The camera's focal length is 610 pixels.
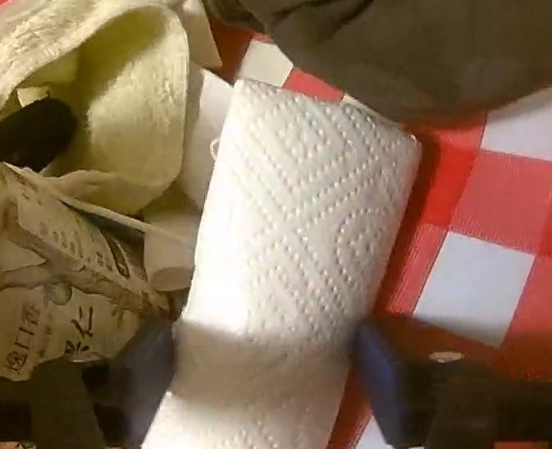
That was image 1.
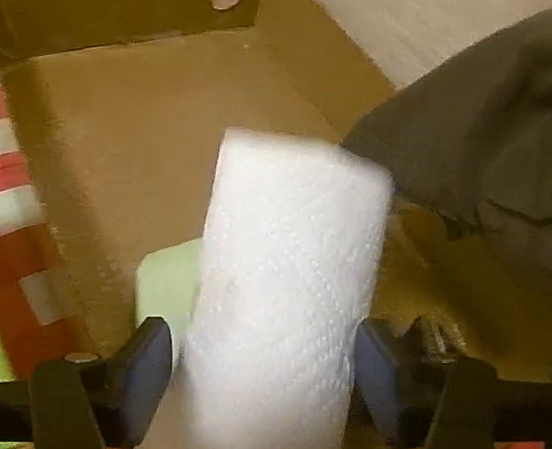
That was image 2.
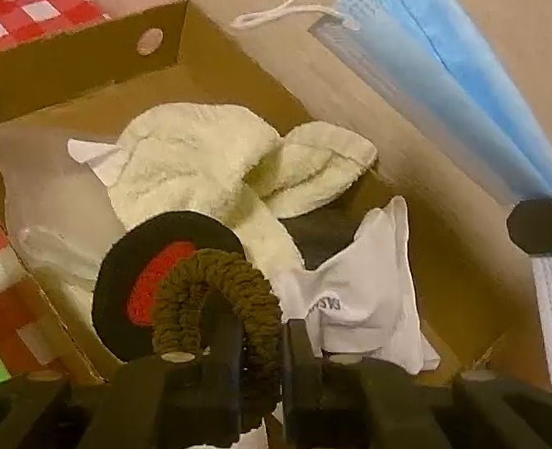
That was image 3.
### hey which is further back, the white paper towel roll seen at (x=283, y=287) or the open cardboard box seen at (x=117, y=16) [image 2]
the open cardboard box

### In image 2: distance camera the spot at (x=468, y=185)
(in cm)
18.3 centimeters

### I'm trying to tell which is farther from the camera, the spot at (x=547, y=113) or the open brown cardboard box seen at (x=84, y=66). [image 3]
the open brown cardboard box seen at (x=84, y=66)

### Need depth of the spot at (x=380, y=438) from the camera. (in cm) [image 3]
7.9 centimeters

